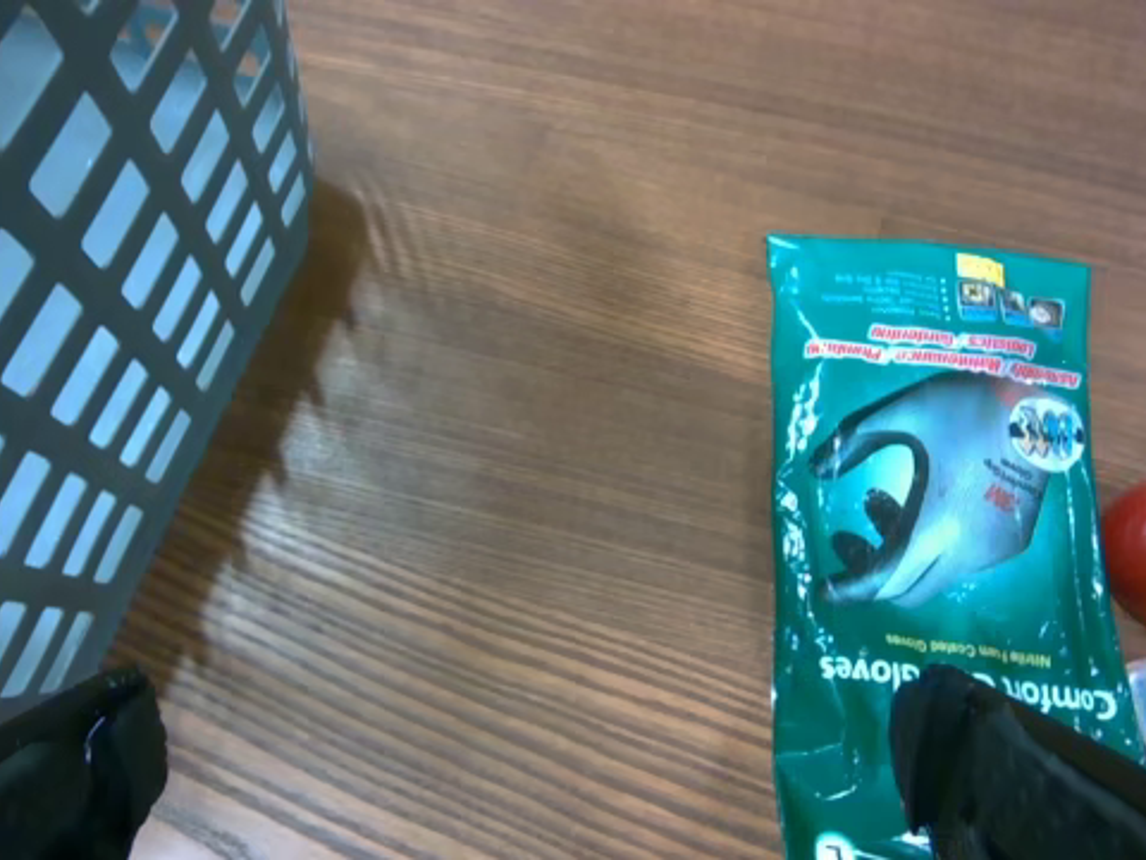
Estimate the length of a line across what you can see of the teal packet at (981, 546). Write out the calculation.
Physical size ≈ 12.3 cm
Endpoints: (779, 548), (1099, 545)
Size in the image = √((1099 - 779)² + (548 - 545)²) = 320 px
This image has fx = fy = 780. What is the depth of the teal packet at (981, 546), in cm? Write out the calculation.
Depth = focal length · physical size / size in the image = 780 · 12.3 / 320 = 30.0 cm
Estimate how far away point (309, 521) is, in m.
0.311
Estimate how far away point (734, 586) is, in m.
0.305
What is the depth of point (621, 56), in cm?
39.2
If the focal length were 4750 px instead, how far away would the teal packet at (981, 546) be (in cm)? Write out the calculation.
Depth = focal length · physical size / size in the image = 4750 · 12.3 / 320 = 182.6 cm
